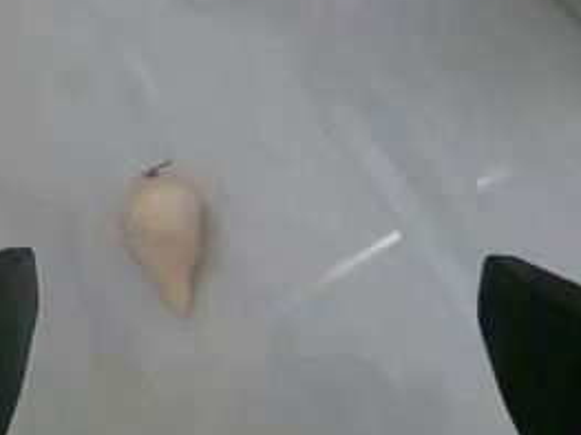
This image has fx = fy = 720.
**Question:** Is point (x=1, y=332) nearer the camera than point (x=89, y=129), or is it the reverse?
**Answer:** point (x=1, y=332)

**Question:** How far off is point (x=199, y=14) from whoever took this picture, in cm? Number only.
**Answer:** 38.1

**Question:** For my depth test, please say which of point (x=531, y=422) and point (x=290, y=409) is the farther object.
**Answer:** point (x=290, y=409)

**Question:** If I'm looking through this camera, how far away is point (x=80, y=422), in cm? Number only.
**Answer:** 33.8

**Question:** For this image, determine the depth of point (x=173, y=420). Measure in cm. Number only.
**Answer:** 33.6

